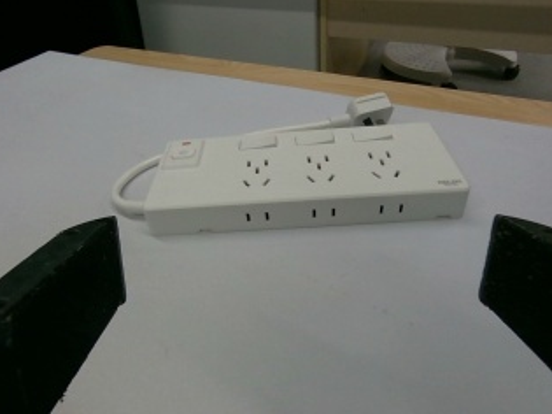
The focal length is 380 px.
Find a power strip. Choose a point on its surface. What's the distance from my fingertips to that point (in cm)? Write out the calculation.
Where the fingertips would meet: pixel (297, 232), depth ≈ 11.2 cm
Power strip: pixel (375, 172), depth ≈ 25.7 cm
Ahead = object depth − fingertip depth = 25.7 − 11.2 = 14.5 cm
Right of the fingertips ≈ 6.5 cm
Down from the fingertips ≈ -3.0 cm
Distance = √(ahead² + right² + down²) = √(14.5² + 6.5² + (-3.0)²) = 16.2 cm
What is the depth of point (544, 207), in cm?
25.3
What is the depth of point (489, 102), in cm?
40.5
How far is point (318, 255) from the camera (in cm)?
23.9
